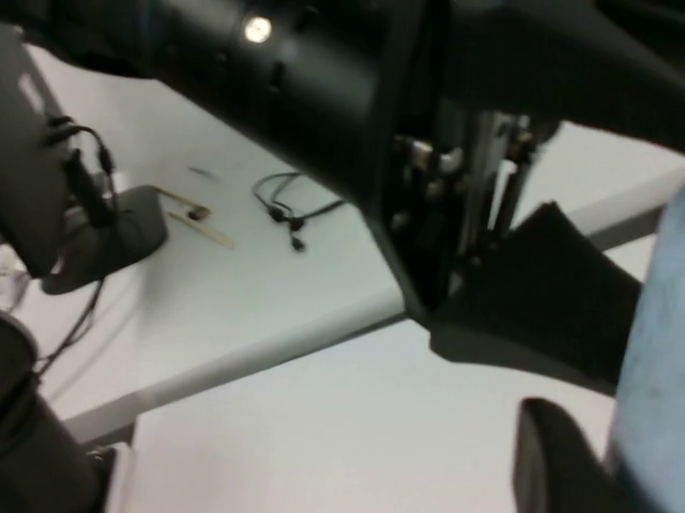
Input: Tell me: the spot at (572, 87) or the spot at (275, 246), which is nearer the camera?
Output: The spot at (572, 87)
Input: How far does the camera sit from the spot at (259, 472)?
Output: ~44.9 cm
Input: The spot at (472, 236) closer than the spot at (432, 392)? Return a boolean.
Output: True
Input: Depth of the spot at (361, 331) from the viewer?
Output: ~55.8 cm
Input: Report the depth value at the spot at (591, 84).
Output: ~11.2 cm
